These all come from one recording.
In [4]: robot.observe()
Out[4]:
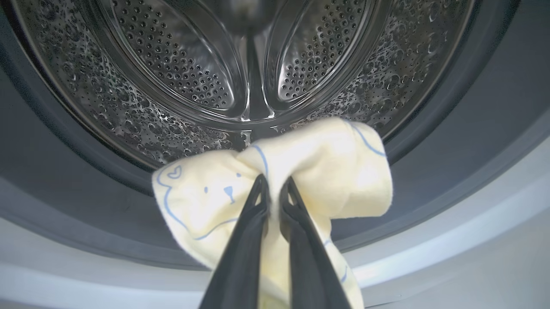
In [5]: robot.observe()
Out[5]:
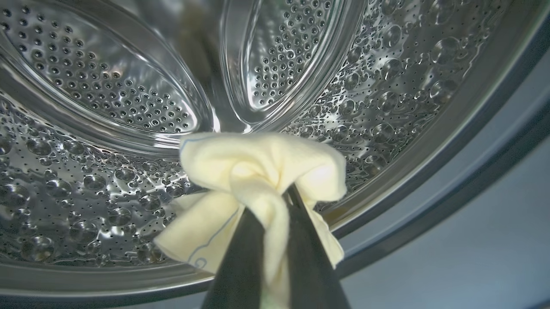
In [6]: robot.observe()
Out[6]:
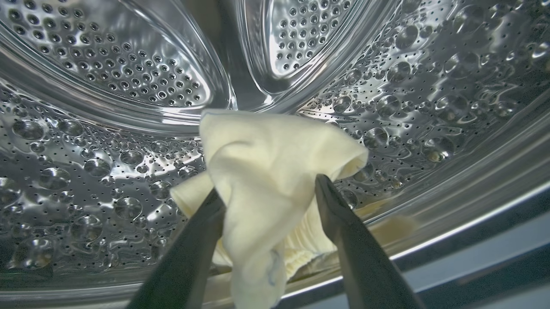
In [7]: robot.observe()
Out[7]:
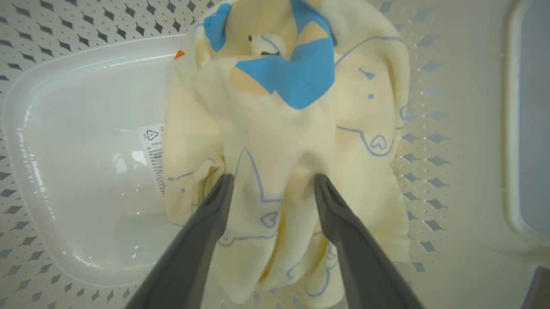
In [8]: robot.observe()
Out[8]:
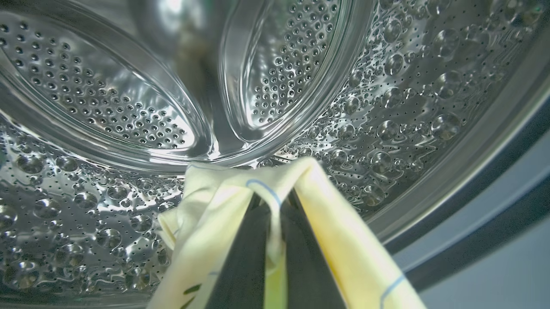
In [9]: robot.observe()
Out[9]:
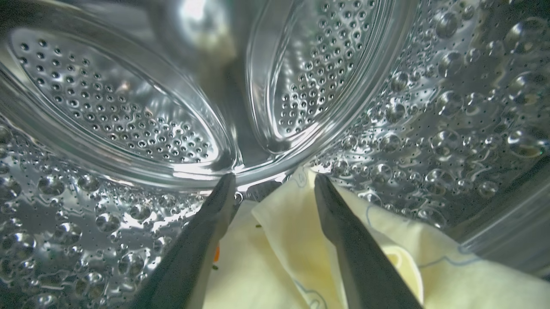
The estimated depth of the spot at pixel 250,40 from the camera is 0.229 m.
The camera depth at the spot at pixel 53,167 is 0.234 m.
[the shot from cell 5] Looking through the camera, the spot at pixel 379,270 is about 0.135 m away.
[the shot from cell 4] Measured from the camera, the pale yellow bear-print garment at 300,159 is 0.100 m away.
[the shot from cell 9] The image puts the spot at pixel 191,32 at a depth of 0.210 m.
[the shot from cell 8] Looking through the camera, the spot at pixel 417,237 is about 0.131 m away.
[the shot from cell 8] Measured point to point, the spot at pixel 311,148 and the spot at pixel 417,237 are 0.229 m apart.
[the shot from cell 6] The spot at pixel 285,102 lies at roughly 0.340 m from the camera.
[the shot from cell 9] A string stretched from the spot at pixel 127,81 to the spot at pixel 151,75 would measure 0.032 m.
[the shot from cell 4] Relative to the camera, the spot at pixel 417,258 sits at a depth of 0.230 m.
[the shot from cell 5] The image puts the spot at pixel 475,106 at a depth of 0.117 m.
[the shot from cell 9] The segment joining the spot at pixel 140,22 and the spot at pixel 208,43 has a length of 0.063 m.
